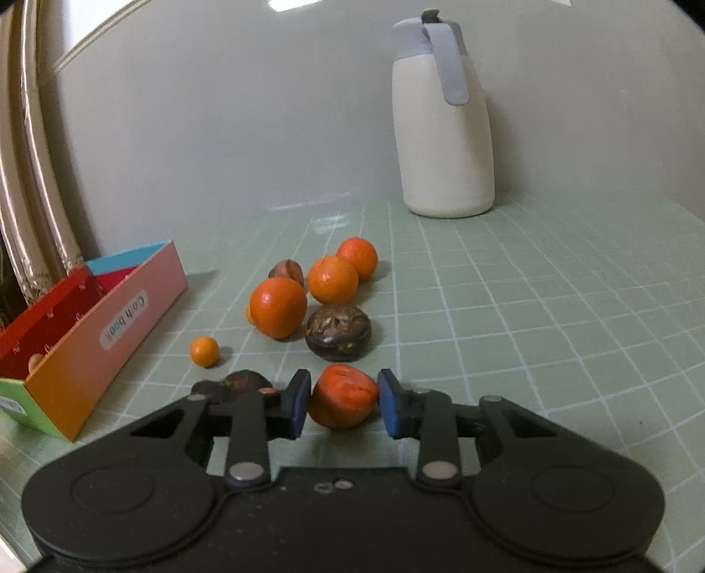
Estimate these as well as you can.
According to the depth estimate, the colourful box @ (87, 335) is 19.3cm from the camera.
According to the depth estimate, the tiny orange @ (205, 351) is 21.0cm from the camera.
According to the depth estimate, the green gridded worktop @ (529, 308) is 20.8cm from the camera.
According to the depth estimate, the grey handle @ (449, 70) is 26.2cm from the camera.
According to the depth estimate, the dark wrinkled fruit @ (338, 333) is 19.3cm from the camera.
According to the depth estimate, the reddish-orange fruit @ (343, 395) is 12.9cm from the camera.
